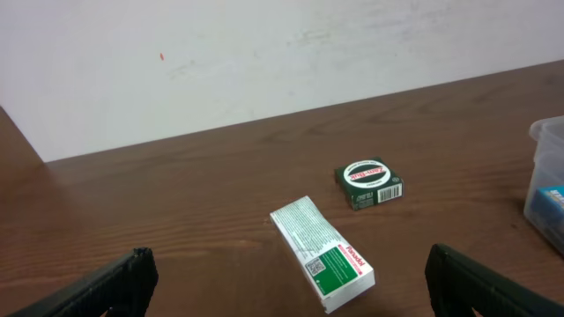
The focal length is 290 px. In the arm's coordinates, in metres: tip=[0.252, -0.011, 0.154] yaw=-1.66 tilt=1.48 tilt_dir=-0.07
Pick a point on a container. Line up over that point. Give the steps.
Container: at (545, 218)
Going straight down, the gripper lands: below the image
Offset right in the image ≈ 0.211 m
Offset up in the image ≈ 0.123 m
Image right, in the arm's axes = (cos(yaw), sin(yaw)) = (cos(-1.66), sin(-1.66)) = (-0.089, -0.996)
Image up, in the arm's axes = (-sin(yaw), cos(yaw)) = (0.996, -0.089)
Move = offset right × image right + offset up × image up = 0.211 × (-0.089, -0.996) + 0.123 × (0.996, -0.089) = (0.104, -0.221) m
Goal = tip + move = (0.252, -0.011) + (0.104, -0.221) = (0.356, -0.232) m
Length of the move = √(0.104² + (-0.221)²) = 0.244 m
Lined up to begin with (within 0.02 m)? 0.244 ≥ 0.02, so no
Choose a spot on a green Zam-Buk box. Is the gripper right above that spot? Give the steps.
Green Zam-Buk box: at (371, 183)
Going straight down, the gripper lands: below the image
Offset right in the image ≈ 0.081 m
Offset up in the image ≈ 0.208 m
Image right, in the arm's axes = (cos(yaw), sin(yaw)) = (cos(-1.66), sin(-1.66)) = (-0.089, -0.996)
Image up, in the arm's axes = (-sin(yaw), cos(yaw)) = (0.996, -0.089)
Move = offset right × image right + offset up × image up = 0.081 × (-0.089, -0.996) + 0.208 × (0.996, -0.089) = (0.200, -0.099) m
Goal = tip + move = (0.252, -0.011) + (0.200, -0.099) = (0.452, -0.110) m
Length of the move = √(0.200² + (-0.099)²) = 0.223 m
Lined up (within 0.02 m)? 0.223 ≥ 0.02, so no
